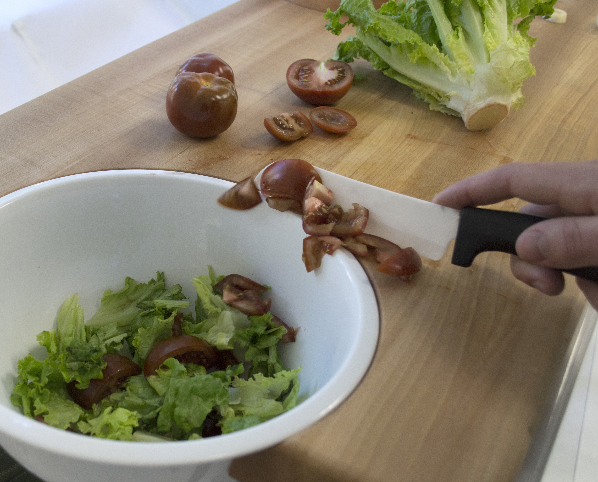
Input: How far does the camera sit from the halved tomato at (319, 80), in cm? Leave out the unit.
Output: 70.2
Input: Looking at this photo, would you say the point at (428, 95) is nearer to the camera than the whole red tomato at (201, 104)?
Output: Nope.
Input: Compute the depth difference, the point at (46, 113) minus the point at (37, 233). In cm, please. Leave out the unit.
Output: 9.4
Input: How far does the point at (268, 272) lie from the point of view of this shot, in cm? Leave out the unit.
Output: 59.8
